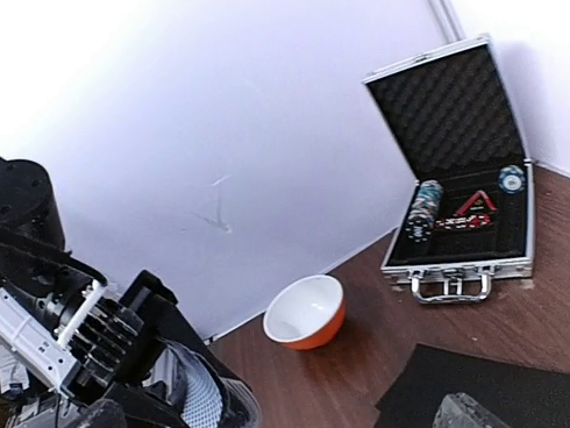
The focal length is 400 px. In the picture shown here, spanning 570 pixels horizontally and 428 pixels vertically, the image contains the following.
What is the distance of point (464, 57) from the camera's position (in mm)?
465

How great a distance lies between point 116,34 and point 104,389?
503mm

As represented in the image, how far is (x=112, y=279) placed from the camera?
25.69 inches

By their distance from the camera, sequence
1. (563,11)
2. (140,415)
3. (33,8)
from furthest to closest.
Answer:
(33,8), (563,11), (140,415)

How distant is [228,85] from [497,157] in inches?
17.08

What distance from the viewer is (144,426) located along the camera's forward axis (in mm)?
498

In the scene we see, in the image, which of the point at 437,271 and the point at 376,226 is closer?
the point at 437,271

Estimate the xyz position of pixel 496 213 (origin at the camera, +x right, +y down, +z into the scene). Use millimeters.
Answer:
(303, -1, 512)

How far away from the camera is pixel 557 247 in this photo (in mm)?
416

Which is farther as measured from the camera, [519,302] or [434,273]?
[434,273]

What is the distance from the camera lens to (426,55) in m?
0.49

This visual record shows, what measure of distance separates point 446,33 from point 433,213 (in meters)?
0.32

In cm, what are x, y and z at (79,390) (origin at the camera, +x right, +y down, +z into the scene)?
(-12.6, 10.9, 20.4)

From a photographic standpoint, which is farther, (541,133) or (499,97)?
(541,133)

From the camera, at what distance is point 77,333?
0.15 meters

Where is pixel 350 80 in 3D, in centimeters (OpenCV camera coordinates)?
(10.7, -21.6, 61.2)

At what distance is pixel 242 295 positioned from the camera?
71.4cm

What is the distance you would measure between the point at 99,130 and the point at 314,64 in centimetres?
35.4

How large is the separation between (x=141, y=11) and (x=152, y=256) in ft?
1.32

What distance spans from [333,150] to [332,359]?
1.106 ft

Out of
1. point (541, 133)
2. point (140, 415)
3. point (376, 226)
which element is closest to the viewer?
point (140, 415)

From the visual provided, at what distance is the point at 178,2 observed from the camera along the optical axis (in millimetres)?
514

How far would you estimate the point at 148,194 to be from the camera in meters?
0.61
